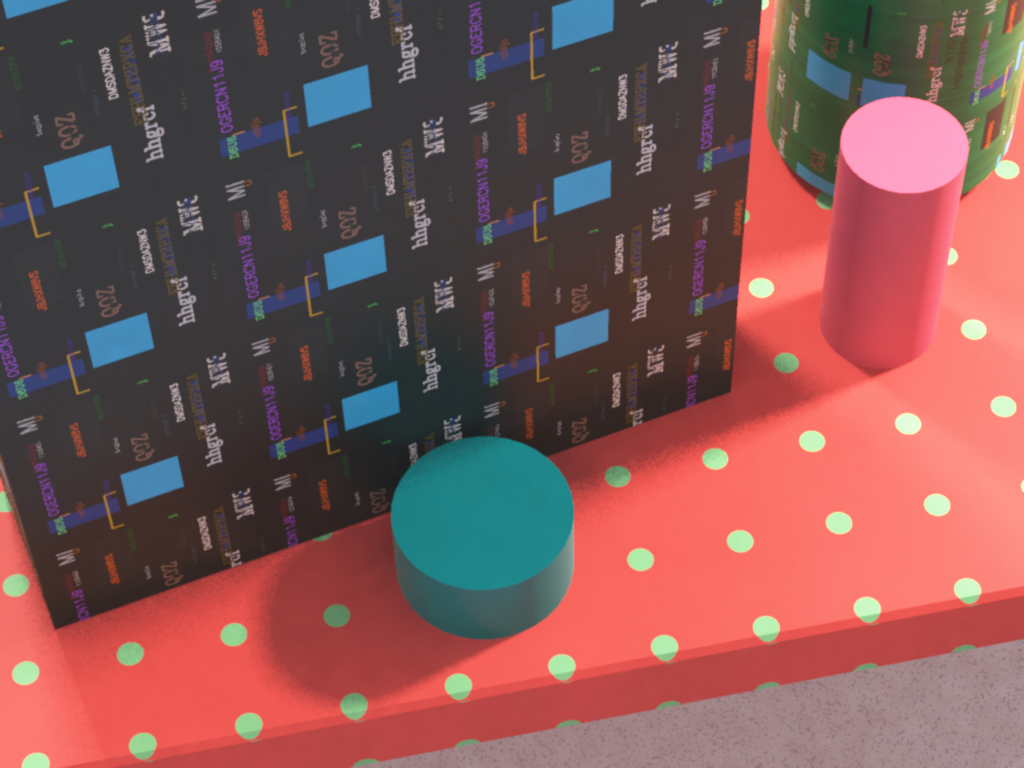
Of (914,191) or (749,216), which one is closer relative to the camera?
(914,191)

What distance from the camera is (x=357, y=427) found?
744 millimetres

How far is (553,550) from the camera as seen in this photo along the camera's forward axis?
29.27 inches

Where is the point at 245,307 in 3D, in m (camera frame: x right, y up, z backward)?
(-0.069, 0.020, -0.683)

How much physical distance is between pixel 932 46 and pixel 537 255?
0.489ft

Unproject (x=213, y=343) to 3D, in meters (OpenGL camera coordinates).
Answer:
(-0.078, 0.011, -0.689)

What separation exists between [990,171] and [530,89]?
23.8 cm

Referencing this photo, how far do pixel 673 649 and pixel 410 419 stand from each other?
10.0 cm

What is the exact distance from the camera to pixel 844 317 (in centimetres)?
80.0

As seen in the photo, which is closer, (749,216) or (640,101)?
(640,101)

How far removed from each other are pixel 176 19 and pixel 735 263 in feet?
0.713

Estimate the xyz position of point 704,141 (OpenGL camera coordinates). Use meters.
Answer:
(0.051, 0.065, -0.705)

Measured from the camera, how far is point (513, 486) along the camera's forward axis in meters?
0.756

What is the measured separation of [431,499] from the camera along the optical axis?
0.754 meters

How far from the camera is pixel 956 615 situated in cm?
76.7

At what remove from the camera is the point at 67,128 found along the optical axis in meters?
0.607

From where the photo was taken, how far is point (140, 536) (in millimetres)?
743

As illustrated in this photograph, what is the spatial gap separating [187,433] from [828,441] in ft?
0.656

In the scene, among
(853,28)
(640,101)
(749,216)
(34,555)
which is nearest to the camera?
(640,101)

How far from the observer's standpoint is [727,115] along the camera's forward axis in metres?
0.701

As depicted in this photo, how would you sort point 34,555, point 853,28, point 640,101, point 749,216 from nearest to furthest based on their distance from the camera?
point 640,101, point 34,555, point 853,28, point 749,216

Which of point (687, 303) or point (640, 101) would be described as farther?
point (687, 303)
